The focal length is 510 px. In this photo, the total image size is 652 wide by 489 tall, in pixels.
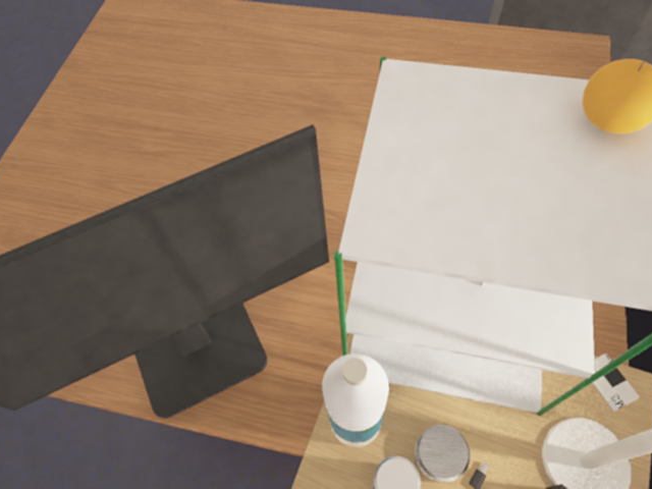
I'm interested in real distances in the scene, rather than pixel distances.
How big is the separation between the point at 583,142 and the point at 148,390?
31.23 inches

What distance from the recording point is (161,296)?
73.3 centimetres

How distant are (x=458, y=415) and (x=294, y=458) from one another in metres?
1.008

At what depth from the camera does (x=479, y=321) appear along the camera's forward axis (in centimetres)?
71.9

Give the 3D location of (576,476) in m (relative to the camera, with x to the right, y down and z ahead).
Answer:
(0.395, 0.366, 0.814)

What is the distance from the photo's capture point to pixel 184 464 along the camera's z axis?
1.741 m

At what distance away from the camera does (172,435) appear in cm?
178.9

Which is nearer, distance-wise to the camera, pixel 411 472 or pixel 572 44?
pixel 411 472

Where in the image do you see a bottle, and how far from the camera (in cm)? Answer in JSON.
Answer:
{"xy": [356, 398], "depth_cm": 64.1}

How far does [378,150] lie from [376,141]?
0.014m

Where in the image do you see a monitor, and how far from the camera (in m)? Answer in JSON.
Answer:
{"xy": [128, 289], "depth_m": 0.682}

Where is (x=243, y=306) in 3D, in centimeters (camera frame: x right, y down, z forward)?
(-15.9, 11.9, 99.4)

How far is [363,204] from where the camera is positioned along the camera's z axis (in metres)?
0.556

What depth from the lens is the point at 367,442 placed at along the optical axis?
0.850 m

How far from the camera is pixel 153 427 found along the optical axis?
180.6 centimetres

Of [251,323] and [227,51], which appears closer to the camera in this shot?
[251,323]

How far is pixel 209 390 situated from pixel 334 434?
235 millimetres

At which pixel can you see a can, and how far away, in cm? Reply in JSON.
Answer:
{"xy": [442, 453], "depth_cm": 82.1}

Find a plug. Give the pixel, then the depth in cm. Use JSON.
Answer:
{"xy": [479, 476], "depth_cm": 82.3}

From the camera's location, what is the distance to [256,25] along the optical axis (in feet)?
4.624

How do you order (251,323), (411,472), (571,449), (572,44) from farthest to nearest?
(572,44)
(251,323)
(571,449)
(411,472)
